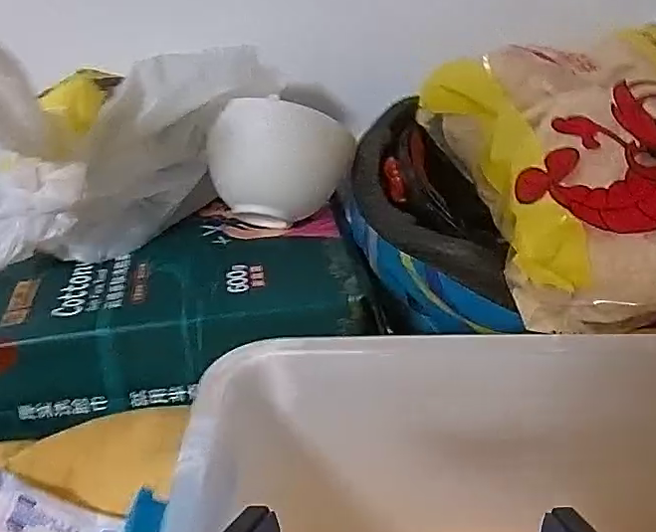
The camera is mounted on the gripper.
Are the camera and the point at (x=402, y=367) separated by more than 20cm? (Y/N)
Y
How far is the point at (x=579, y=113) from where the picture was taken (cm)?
Maybe 38.6cm.
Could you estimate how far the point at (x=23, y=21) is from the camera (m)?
Around 0.508m.
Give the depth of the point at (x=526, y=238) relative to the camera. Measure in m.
It's about 0.371m away.
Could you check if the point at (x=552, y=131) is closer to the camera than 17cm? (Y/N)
N
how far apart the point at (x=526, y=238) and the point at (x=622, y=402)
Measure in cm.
10.5cm
